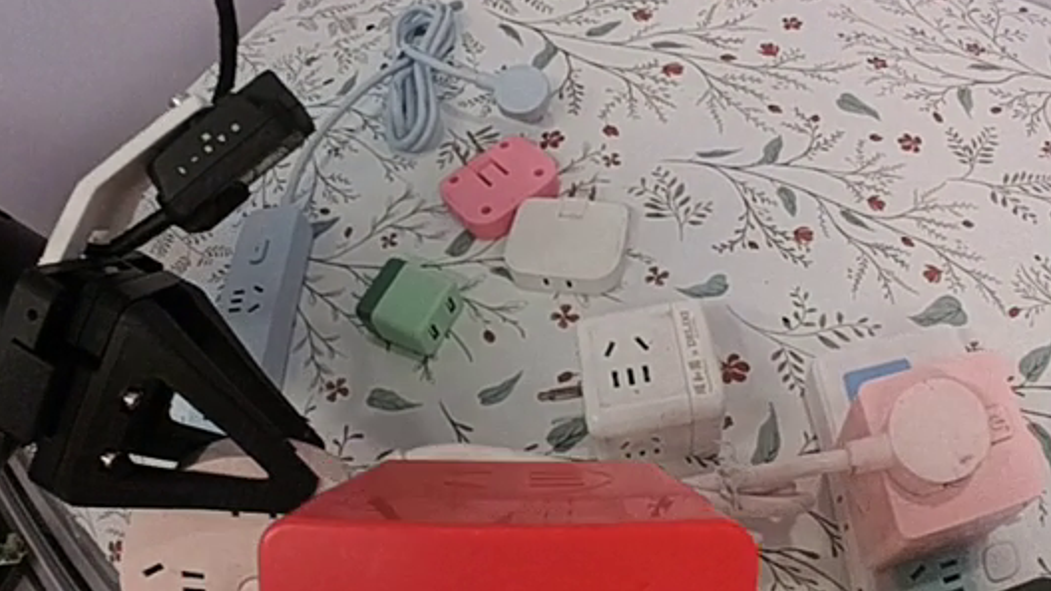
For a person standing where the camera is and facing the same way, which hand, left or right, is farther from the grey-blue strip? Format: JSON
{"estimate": "right"}
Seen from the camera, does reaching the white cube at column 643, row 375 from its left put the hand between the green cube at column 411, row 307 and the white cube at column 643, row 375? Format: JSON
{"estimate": "yes"}
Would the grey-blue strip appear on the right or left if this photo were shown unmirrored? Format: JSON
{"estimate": "left"}
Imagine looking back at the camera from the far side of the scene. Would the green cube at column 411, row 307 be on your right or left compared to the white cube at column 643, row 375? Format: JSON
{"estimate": "right"}
